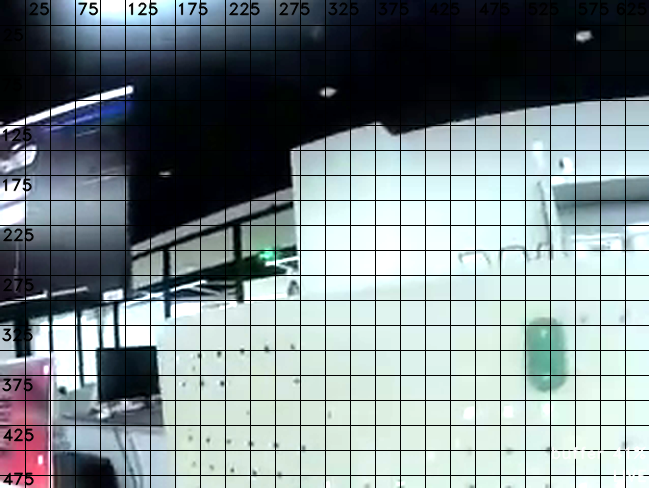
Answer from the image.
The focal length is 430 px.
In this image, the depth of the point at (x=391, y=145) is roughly 10.0 feet.
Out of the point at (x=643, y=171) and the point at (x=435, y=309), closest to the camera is the point at (x=435, y=309).
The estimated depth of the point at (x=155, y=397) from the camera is 8.8 feet.
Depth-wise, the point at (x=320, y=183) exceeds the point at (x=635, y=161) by 2.9 feet.
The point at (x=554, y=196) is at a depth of 6.7 feet.
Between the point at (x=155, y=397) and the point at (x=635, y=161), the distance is 11.9 feet.
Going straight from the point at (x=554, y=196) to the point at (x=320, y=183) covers 5.4 feet.
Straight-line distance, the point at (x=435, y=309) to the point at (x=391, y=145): 9.5 feet.
